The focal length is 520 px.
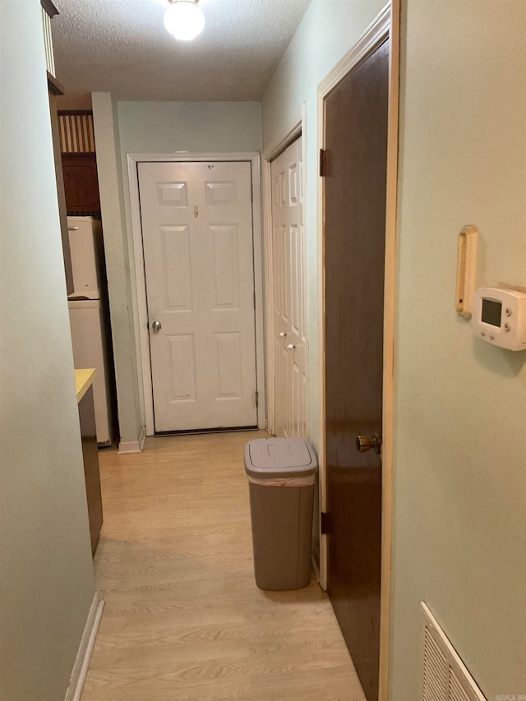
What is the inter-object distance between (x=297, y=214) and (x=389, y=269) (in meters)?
1.41

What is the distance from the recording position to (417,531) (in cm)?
123

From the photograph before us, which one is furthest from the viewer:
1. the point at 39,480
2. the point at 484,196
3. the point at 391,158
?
the point at 39,480

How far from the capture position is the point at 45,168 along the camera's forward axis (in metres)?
1.67

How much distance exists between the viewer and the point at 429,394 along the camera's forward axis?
1135mm

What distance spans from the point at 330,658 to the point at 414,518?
1.00 m

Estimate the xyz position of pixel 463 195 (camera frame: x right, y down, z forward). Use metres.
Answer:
(0.37, -0.29, 0.96)

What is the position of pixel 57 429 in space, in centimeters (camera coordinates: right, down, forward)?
(-67, 26, 169)

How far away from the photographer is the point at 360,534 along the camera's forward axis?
172 cm

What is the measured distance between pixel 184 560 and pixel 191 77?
264 cm

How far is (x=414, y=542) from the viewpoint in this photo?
1257 mm

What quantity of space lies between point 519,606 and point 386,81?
3.85 ft

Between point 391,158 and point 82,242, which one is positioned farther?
point 82,242

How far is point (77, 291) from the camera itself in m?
3.62

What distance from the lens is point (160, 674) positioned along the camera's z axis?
187 centimetres

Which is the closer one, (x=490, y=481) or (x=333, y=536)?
(x=490, y=481)

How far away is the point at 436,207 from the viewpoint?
1.07 m

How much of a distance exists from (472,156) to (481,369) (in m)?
0.38

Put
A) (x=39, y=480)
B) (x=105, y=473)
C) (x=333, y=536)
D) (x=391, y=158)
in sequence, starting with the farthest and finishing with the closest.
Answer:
(x=105, y=473) → (x=333, y=536) → (x=39, y=480) → (x=391, y=158)

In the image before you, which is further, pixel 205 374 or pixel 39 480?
pixel 205 374

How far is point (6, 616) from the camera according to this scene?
3.96 ft

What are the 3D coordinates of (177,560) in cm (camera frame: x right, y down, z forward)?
(-42, 101, 251)

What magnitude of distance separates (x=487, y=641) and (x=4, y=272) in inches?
51.6
